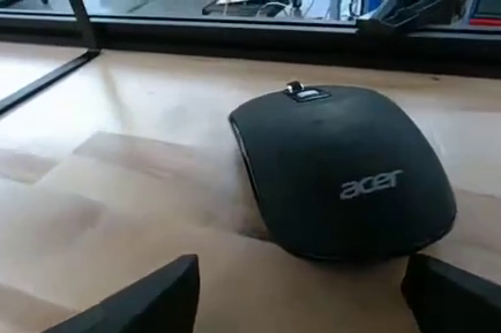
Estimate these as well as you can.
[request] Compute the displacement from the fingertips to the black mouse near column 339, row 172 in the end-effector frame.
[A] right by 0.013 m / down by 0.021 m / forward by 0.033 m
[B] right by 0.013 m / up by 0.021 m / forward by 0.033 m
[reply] [B]
